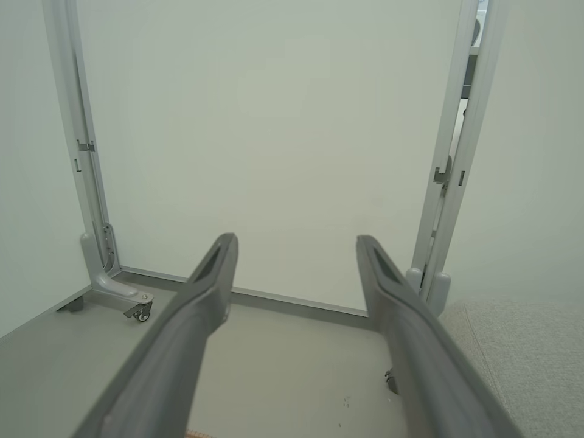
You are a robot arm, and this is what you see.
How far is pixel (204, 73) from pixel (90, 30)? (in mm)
351 millimeters
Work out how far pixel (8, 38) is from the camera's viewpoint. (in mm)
589 millimeters
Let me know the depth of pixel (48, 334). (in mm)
812 millimeters
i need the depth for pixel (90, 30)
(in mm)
765 millimeters
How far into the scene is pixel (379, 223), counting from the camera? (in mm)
761 millimeters
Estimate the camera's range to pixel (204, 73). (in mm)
739 millimeters
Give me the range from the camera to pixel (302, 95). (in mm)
704 millimeters
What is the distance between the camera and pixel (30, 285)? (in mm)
719 millimeters
